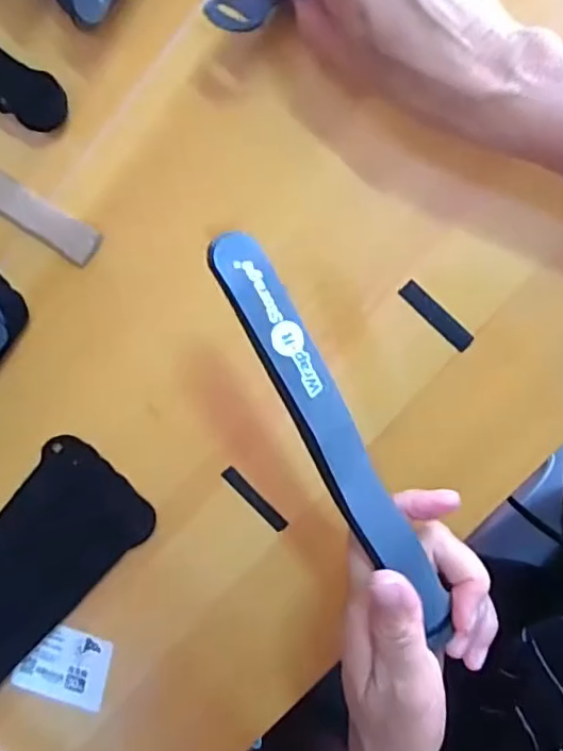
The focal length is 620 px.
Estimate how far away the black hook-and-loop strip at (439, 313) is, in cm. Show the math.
Endpoints: (404, 285), (469, 347)
True span ≈ 4.8 cm
Span in pixels = √((469 - 404)² + (347 - 285)²) = 90 px
Distance = focal length · true span / span in pixels = 620 · 4.8 / 90 = 33.1 cm
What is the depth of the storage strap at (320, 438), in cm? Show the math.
Endpoints: (222, 233), (444, 645)
True span ≈ 18.7 cm
Span in pixels = √((444 - 222)² + (645 - 233)²) = 468 px
Distance = focal length · true span / span in pixels = 620 · 18.7 / 468 = 24.8 cm
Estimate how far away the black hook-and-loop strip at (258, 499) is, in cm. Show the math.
Endpoints: (225, 469), (285, 529)
True span ≈ 4.9 cm
Span in pixels = √((285 - 225)² + (529 - 469)²) = 85 px
Distance = focal length · true span / span in pixels = 620 · 4.9 / 85 = 35.7 cm
